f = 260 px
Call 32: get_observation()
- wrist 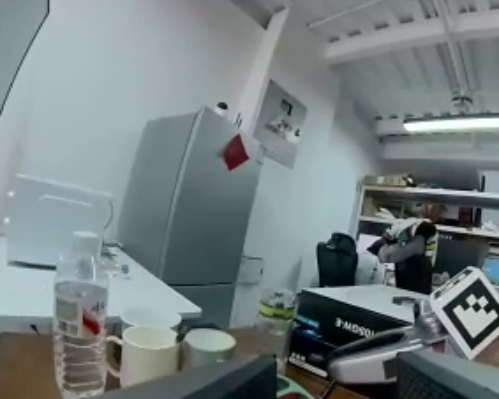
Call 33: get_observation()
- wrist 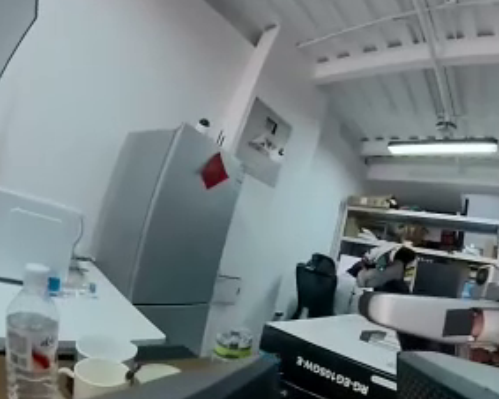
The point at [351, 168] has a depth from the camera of 3.522 m.
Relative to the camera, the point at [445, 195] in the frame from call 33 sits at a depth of 3.052 m.
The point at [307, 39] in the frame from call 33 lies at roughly 2.444 m from the camera.
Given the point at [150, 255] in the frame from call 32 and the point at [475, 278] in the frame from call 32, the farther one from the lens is the point at [150, 255] in the frame from call 32.
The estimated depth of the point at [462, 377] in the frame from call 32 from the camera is 0.044 m.
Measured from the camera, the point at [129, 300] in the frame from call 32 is 0.693 m away.
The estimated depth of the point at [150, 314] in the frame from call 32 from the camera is 0.470 m.
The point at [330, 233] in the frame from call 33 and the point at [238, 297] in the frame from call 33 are 1.546 m apart.
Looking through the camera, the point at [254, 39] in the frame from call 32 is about 2.257 m away.
